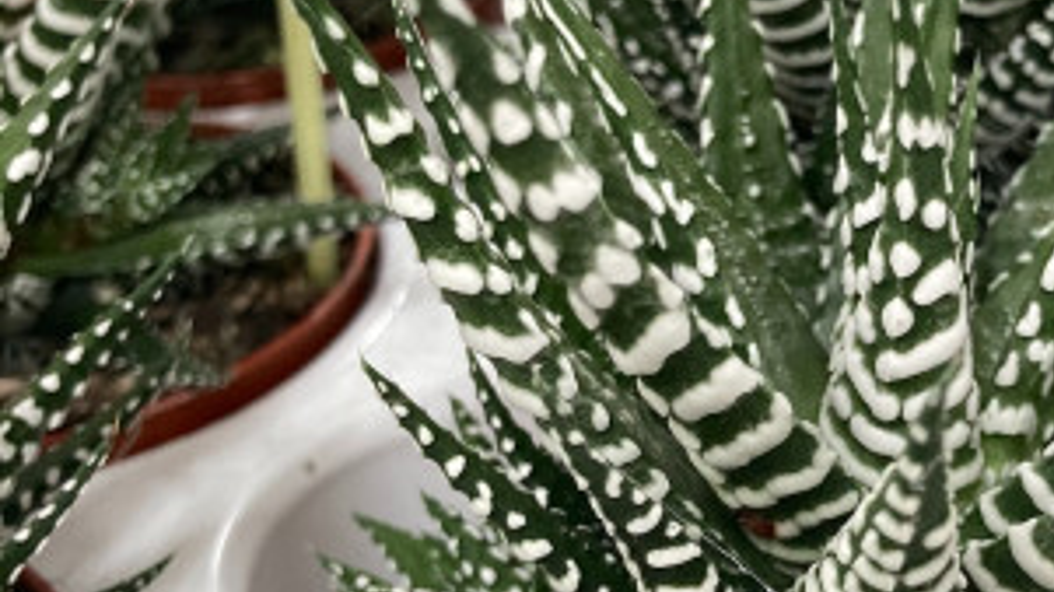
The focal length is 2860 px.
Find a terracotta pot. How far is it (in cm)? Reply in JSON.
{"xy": [274, 78], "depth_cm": 47.3}
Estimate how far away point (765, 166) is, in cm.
35.0
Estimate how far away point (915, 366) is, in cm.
28.8
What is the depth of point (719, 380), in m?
0.289
